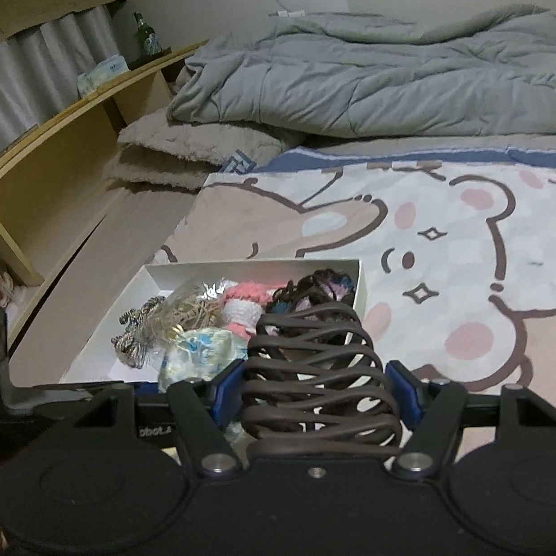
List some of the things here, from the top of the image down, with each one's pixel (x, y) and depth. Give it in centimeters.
1. green glass bottle: [146, 36]; 89.2 cm
2. beige fluffy pillow: [213, 143]; 63.8 cm
3. dark brown yarn bundle: [319, 287]; 30.6 cm
4. pink and white yarn: [244, 303]; 32.7 cm
5. clear plastic bag: [202, 354]; 23.0 cm
6. white cardboard box: [98, 361]; 35.1 cm

